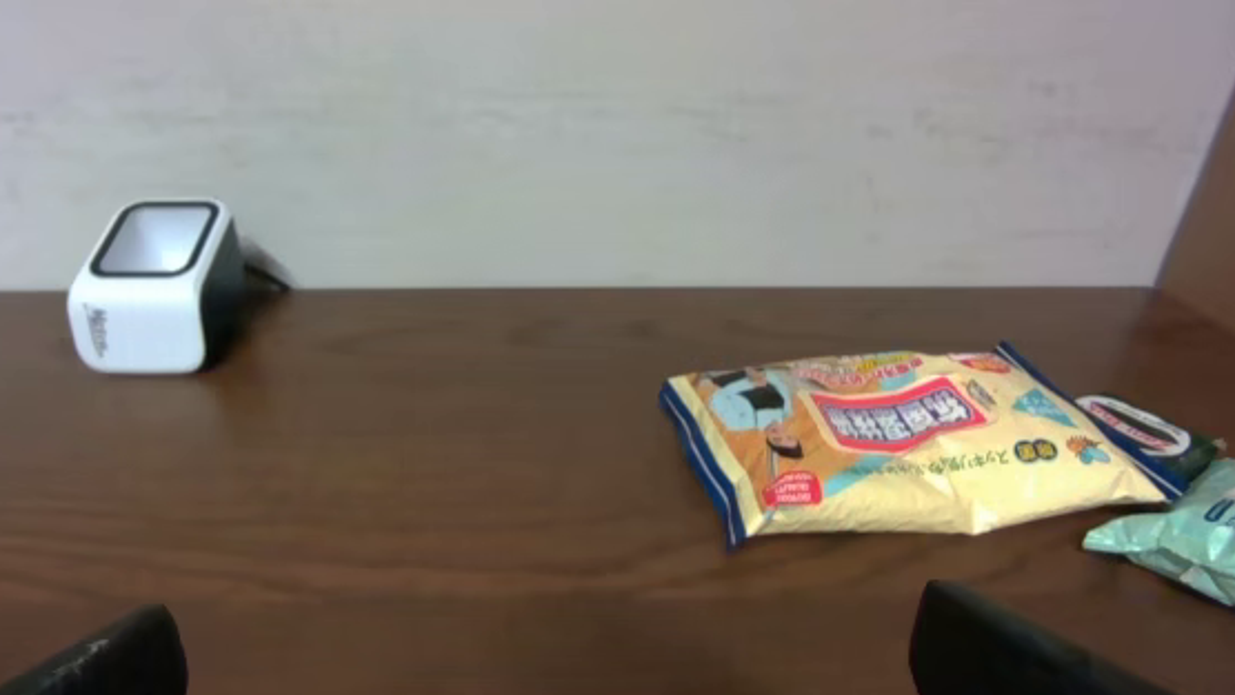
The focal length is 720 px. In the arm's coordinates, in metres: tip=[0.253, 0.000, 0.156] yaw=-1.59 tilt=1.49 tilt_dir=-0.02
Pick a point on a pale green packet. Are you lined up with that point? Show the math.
Pale green packet: pixel (1185, 527)
Where the gripper would land if lowered straight down: below the picture
Error right in the picture: about 0.291 m
Error up in the picture: about 0.187 m
Picture right, in the arm's axes = (cos(yaw), sin(yaw)) = (cos(-1.59), sin(-1.59)) = (-0.019, -1.000)
Picture up, in the arm's axes = (-sin(yaw), cos(yaw)) = (1.000, -0.019)
Move = error right * picture right + error up * picture up = 0.291 * (-0.019, -1.000) + 0.187 * (1.000, -0.019) = (0.181, -0.295) m
New position = tip + move = (0.253, 0.000) + (0.181, -0.295) = (0.434, -0.295) m
Distance to move = sqrt(0.181^2 + (-0.295)^2) = 0.346 m
Lined up (within 0.02 m)? 0.346 >= 0.02, so no
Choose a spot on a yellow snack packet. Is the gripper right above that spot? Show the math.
Yellow snack packet: pixel (891, 434)
Where the gripper would land if lowered straight down: below the picture
Error right in the picture: about 0.184 m
Error up in the picture: about 0.249 m
Picture right, in the arm's axes = (cos(yaw), sin(yaw)) = (cos(-1.59), sin(-1.59)) = (-0.019, -1.000)
Picture up, in the arm's axes = (-sin(yaw), cos(yaw)) = (1.000, -0.019)
Move = error right * picture right + error up * picture up = 0.184 * (-0.019, -1.000) + 0.249 * (1.000, -0.019) = (0.246, -0.189) m
New position = tip + move = (0.253, 0.000) + (0.246, -0.189) = (0.499, -0.189) m
Distance to move = sqrt(0.246^2 + (-0.189)^2) = 0.310 m
Lined up (within 0.02 m)? 0.310 >= 0.02, so no
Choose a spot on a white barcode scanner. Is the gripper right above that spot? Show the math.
White barcode scanner: pixel (152, 289)
Where the gripper would land if lowered straight down: below the picture
Error right in the picture: about -0.243 m
Error up in the picture: about 0.363 m
Picture right, in the arm's axes = (cos(yaw), sin(yaw)) = (cos(-1.59), sin(-1.59)) = (-0.019, -1.000)
Picture up, in the arm's axes = (-sin(yaw), cos(yaw)) = (1.000, -0.019)
Move = error right * picture right + error up * picture up = -0.243 * (-0.019, -1.000) + 0.363 * (1.000, -0.019) = (0.368, 0.236) m
New position = tip + move = (0.253, 0.000) + (0.368, 0.236) = (0.621, 0.236) m
Distance to move = sqrt(0.368^2 + 0.236^2) = 0.437 m
Lined up (within 0.02 m)? 0.437 >= 0.02, so no
